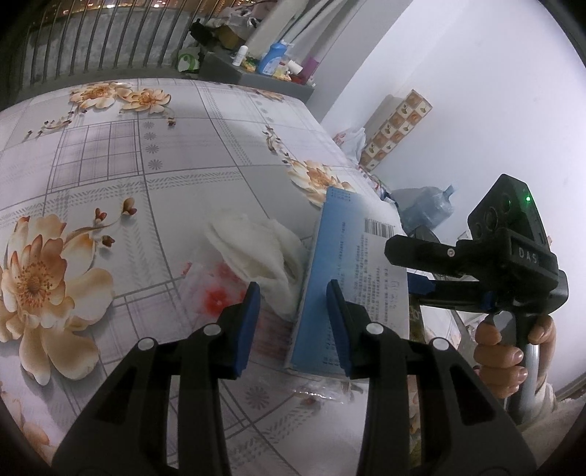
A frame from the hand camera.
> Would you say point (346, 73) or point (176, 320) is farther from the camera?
point (346, 73)
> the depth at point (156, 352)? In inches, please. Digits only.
2.4
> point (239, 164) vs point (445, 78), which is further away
point (445, 78)
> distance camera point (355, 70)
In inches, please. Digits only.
40.4
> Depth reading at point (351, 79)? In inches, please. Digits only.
41.9
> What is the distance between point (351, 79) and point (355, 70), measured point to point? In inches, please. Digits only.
2.7
